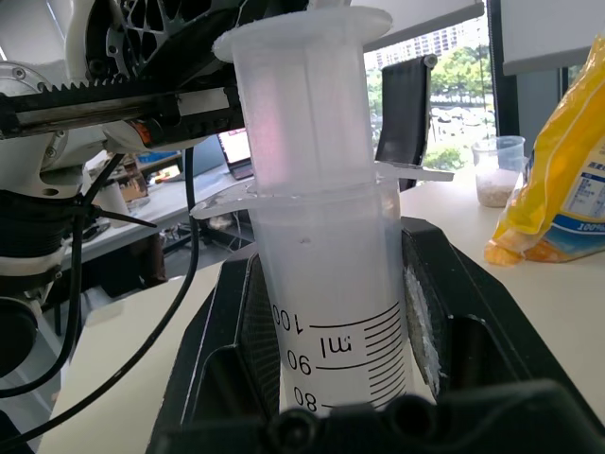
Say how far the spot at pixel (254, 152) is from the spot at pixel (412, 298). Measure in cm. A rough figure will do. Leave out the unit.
5
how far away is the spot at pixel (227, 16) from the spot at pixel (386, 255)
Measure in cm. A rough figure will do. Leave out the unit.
6
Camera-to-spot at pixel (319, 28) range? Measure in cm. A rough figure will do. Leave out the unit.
7
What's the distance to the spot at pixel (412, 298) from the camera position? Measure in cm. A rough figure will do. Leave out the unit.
8
